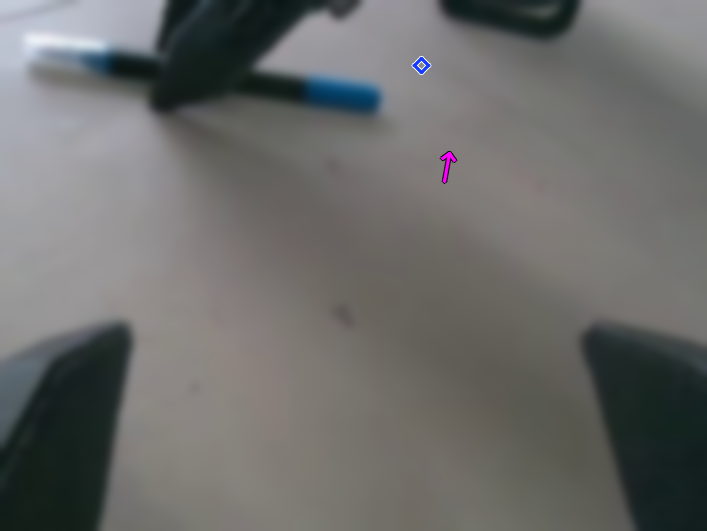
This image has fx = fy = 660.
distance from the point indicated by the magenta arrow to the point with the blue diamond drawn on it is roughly 70 millimetres
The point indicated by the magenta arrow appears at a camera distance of 264 millimetres.
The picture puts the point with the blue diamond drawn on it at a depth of 314 millimetres.
